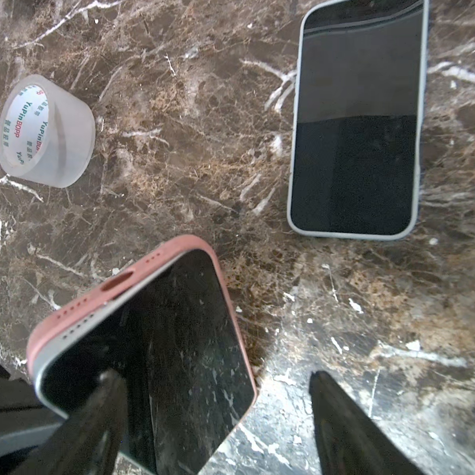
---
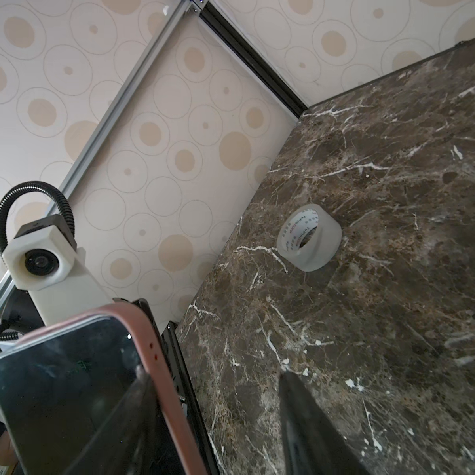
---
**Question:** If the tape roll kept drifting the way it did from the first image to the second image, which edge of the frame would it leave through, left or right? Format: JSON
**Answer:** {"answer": "right"}

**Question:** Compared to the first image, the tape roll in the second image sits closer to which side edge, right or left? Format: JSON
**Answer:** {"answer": "right"}

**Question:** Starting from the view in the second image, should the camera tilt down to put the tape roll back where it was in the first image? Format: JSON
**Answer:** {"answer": "yes"}

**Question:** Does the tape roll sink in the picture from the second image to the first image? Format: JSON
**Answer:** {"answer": "no"}

